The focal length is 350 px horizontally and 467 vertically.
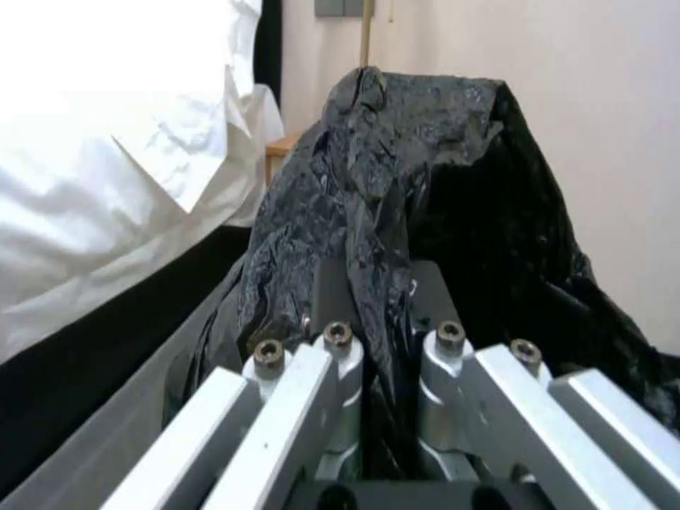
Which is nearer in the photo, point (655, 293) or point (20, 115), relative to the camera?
point (20, 115)

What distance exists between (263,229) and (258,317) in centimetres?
2.8

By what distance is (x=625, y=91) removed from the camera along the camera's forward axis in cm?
83.8

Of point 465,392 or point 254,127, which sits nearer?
point 465,392

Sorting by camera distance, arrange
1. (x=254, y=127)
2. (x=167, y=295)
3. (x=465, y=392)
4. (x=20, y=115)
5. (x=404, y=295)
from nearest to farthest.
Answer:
(x=465, y=392)
(x=404, y=295)
(x=20, y=115)
(x=167, y=295)
(x=254, y=127)

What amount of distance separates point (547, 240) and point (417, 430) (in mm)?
107

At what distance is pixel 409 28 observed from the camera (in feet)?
3.055

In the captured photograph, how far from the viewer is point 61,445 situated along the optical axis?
453mm

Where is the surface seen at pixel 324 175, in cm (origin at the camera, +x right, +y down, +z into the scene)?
(-0.5, -2.3, 13.6)

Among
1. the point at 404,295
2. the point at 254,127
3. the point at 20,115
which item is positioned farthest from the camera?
the point at 254,127

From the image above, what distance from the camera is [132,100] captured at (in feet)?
1.475

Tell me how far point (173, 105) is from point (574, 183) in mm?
968

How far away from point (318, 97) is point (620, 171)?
2.713 feet

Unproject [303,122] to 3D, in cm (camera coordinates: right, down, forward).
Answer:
(-10.9, -30.7, 107.3)

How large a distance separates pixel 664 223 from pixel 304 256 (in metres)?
1.144

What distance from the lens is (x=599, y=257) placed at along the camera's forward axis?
37.25 inches

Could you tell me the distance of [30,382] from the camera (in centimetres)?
40.2

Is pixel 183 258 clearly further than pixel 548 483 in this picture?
Yes

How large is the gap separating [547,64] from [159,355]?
1012 mm

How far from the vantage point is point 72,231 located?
1.248 feet

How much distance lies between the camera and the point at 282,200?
5.42 inches

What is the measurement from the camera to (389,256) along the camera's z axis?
11.3 centimetres

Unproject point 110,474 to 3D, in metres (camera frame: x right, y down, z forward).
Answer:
(-0.329, 0.238, 0.493)
